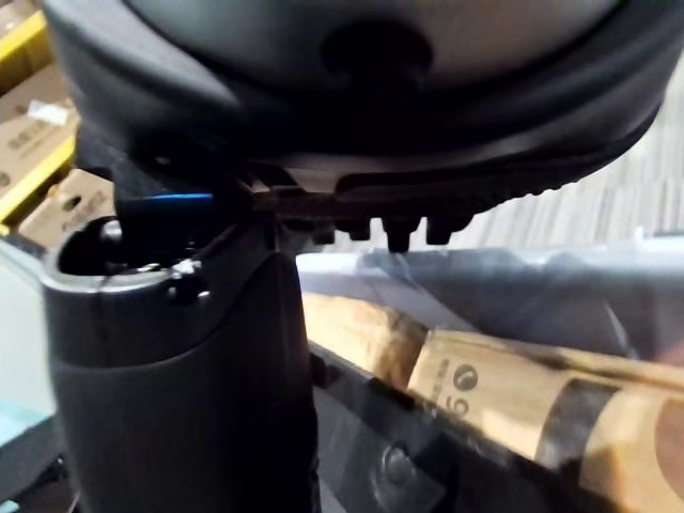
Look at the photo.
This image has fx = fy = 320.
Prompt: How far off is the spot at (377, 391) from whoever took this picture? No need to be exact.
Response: It's roughly 7 centimetres from the lens.

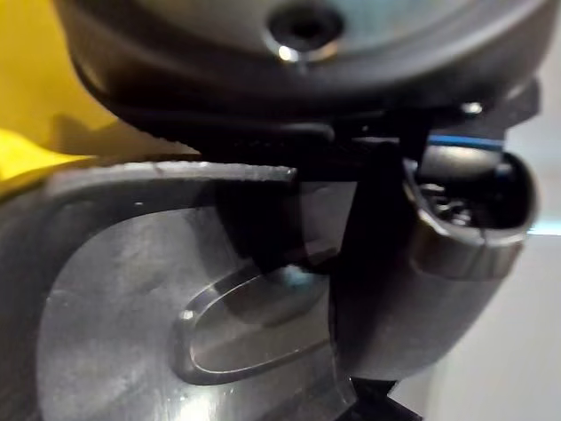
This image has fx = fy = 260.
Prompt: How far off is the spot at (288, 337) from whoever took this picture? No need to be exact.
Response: It's roughly 13 centimetres from the lens.

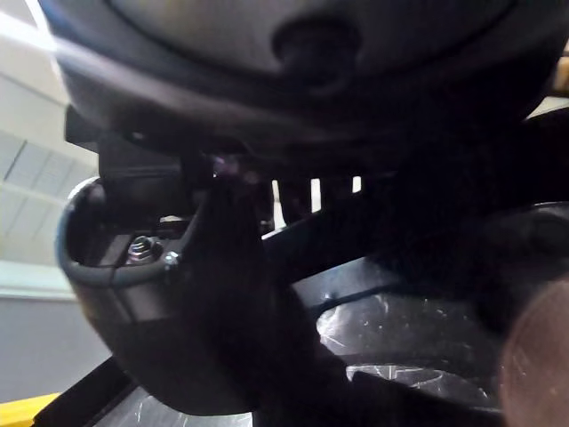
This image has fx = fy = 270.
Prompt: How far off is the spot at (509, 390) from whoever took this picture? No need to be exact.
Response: It's roughly 8 centimetres from the lens.

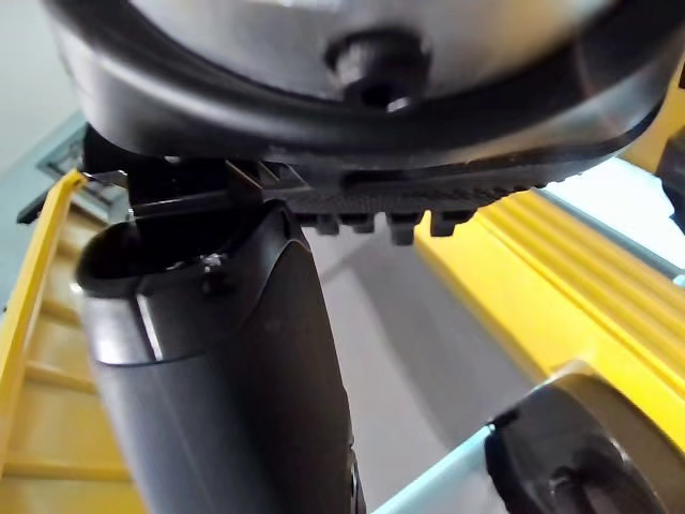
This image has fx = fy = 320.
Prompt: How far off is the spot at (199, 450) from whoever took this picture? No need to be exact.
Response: It's roughly 6 centimetres from the lens.

